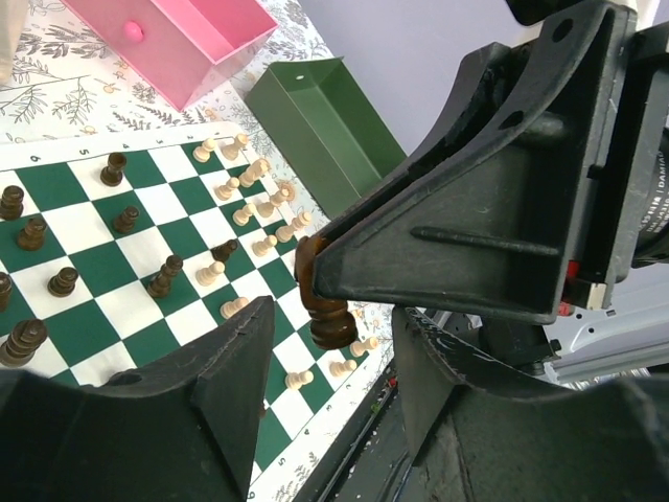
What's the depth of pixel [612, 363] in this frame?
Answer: around 0.718 m
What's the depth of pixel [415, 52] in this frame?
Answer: around 0.722 m
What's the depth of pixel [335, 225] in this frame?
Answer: around 0.148 m
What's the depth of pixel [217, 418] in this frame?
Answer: around 0.087 m
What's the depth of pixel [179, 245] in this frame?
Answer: around 0.363 m
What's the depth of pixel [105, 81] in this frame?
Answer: around 0.383 m
